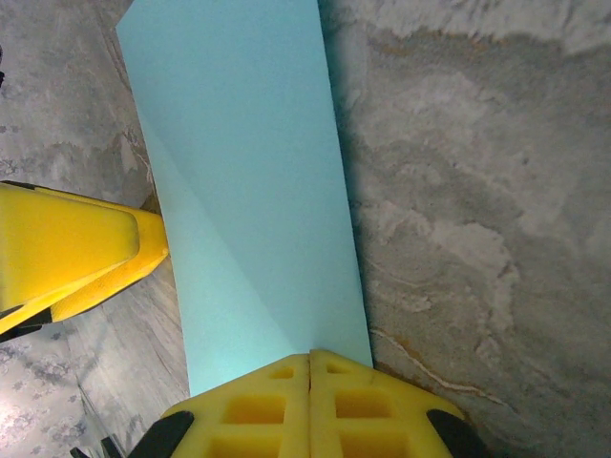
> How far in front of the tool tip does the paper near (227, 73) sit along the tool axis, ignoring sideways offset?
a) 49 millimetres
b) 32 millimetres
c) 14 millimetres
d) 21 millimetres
b) 32 millimetres
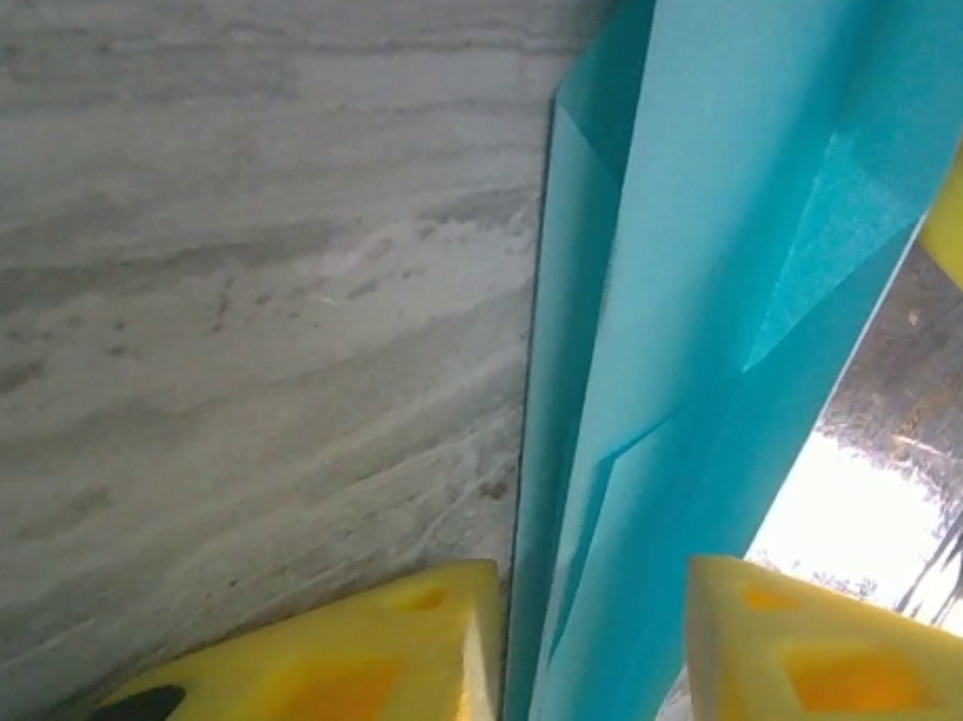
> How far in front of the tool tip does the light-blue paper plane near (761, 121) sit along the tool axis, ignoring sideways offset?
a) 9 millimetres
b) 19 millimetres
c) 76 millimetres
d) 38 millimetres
d) 38 millimetres
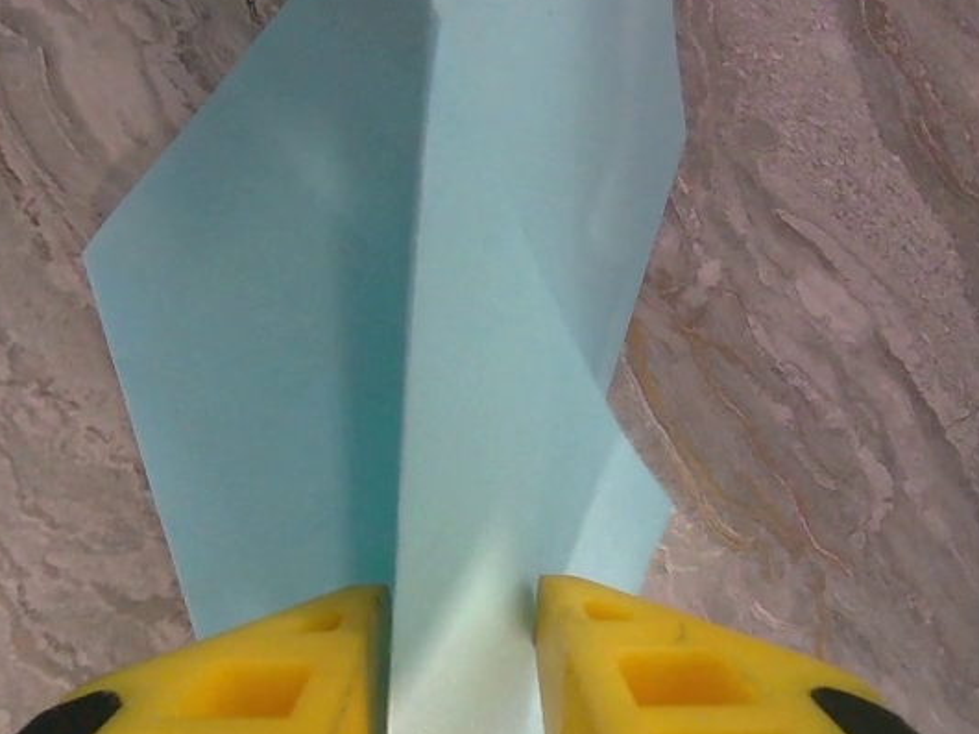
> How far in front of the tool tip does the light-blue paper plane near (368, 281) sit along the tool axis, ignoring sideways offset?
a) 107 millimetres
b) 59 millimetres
b) 59 millimetres
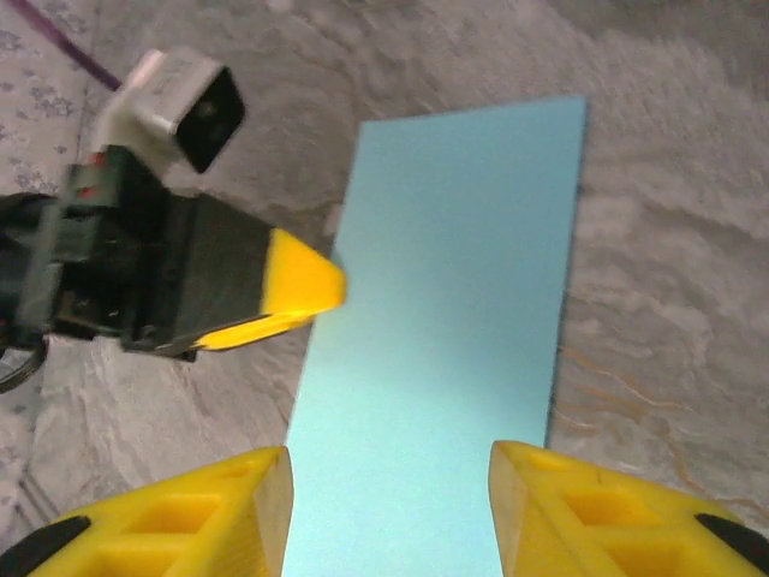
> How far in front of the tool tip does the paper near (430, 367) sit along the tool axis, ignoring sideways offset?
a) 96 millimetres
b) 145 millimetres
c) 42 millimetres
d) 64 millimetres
a) 96 millimetres
